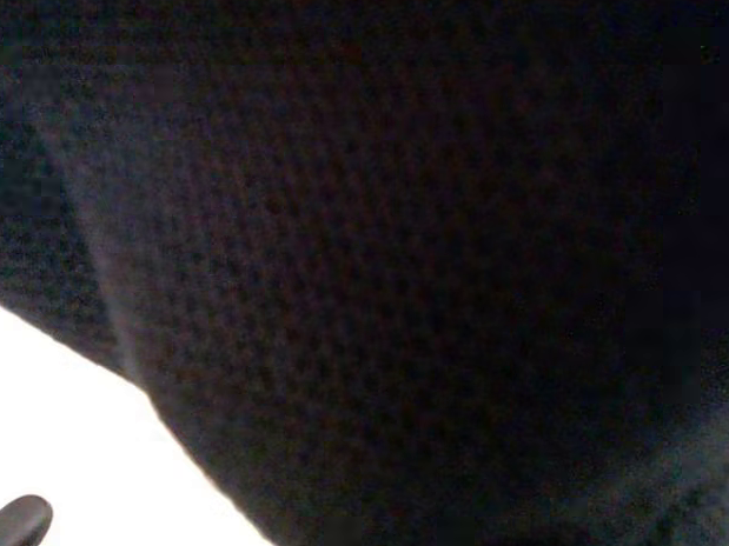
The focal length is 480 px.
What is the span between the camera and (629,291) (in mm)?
64

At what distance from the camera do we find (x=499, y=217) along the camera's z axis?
6.4cm

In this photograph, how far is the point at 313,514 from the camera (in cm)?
7.2

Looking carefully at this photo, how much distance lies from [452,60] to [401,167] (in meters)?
0.015

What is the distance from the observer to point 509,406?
6.8 centimetres

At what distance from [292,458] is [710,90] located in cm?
9.3

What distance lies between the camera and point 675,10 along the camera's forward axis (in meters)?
0.081

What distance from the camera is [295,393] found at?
2.81 inches

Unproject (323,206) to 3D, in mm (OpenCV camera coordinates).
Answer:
(-6, -9, 68)

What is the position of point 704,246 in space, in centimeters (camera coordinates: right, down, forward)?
(4.4, -0.3, 6.1)

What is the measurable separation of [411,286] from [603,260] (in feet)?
0.085

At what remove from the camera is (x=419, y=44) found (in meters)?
0.063

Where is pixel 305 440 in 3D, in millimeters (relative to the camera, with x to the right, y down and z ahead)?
(-9, 25, 72)

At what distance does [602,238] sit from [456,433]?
3.4cm

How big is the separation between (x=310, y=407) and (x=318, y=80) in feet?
0.156

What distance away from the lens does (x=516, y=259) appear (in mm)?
65

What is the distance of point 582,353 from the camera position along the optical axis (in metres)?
0.066
